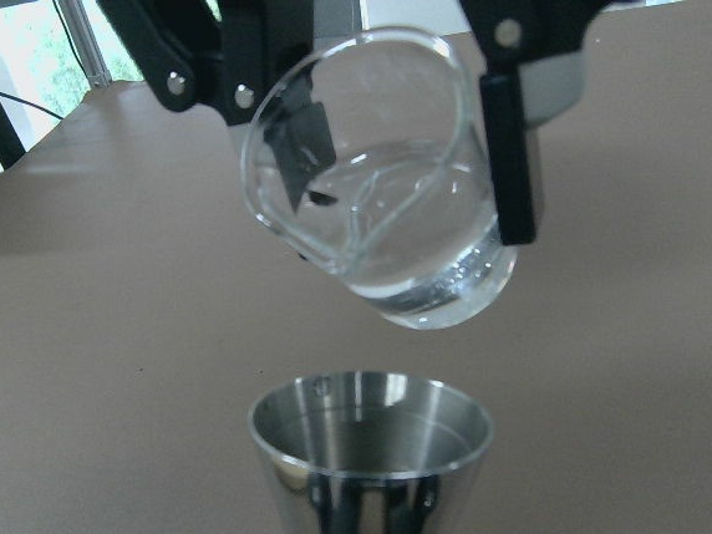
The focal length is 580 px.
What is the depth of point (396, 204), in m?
0.13
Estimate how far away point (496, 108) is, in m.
0.12
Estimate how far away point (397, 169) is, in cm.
13.0
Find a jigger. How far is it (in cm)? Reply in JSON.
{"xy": [370, 453], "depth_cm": 14.4}
